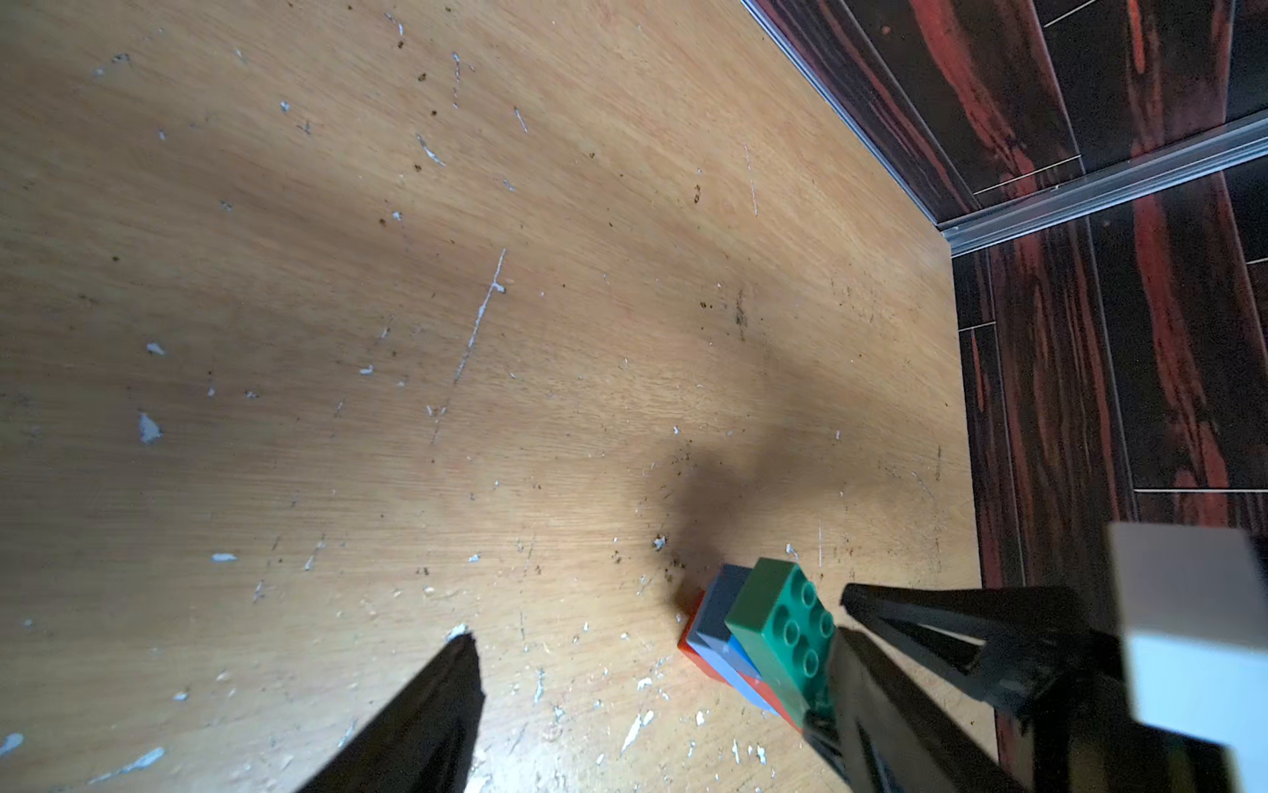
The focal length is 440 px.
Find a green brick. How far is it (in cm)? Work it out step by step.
Location: (781, 623)
Opposite edges: (753, 664), (829, 613)
Apparent size = sqrt((829 - 753)**2 + (664 - 613)**2) = 92 px
Actual size ~ 3.5 cm
Depth = focal length * actual size / apparent size = 440 * 3.5 / 92 = 16.7 cm
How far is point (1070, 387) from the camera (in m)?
0.57
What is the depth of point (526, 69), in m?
0.22
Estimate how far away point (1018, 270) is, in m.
0.63
